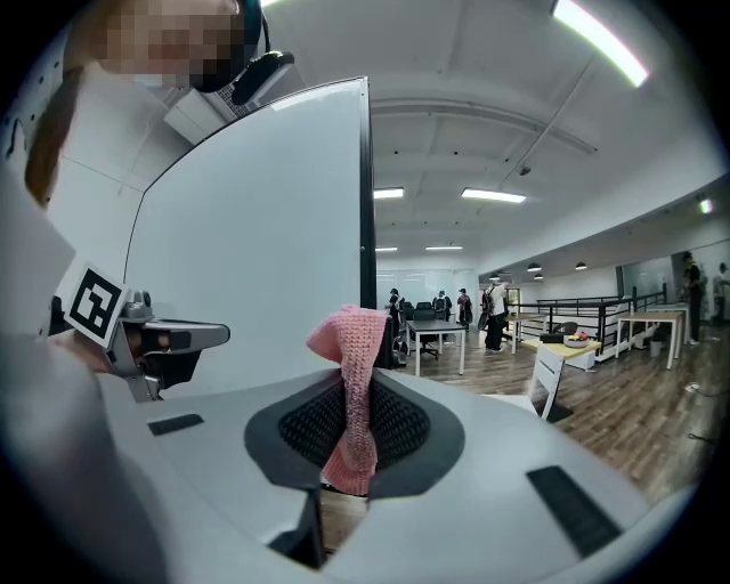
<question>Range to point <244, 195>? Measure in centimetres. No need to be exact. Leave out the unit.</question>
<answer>28</answer>
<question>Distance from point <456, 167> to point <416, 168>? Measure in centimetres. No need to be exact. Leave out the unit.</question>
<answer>74</answer>
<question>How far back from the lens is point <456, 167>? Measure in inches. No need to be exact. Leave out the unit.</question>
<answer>99</answer>
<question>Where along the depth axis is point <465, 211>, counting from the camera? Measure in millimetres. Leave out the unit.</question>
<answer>3871</answer>
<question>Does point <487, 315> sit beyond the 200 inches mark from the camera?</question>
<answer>No</answer>
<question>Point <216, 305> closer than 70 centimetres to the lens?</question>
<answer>Yes</answer>
